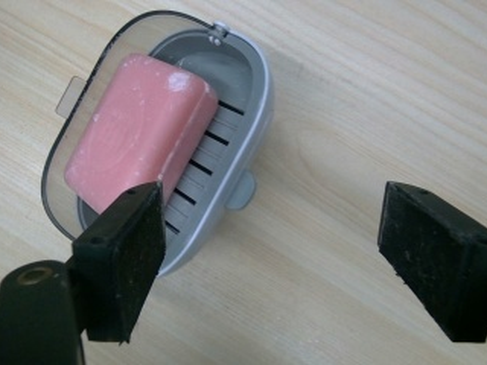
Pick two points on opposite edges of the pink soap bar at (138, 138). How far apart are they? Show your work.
True size ~ 5.0 cm
Endpoints: (94, 116), (187, 164)
Apparent size = sqrt((187 - 94)**2 + (164 - 116)**2) = 105 px
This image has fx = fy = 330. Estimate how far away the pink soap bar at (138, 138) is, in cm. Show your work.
Depth = focal length * true size / apparent size = 330 * 5.0 / 105 = 15.7 cm
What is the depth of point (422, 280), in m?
0.083
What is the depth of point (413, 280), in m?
0.087
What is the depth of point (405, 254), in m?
0.090
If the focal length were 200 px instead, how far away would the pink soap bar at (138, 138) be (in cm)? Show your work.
Depth = focal length * true size / apparent size = 200 * 5.0 / 105 = 9.5 cm
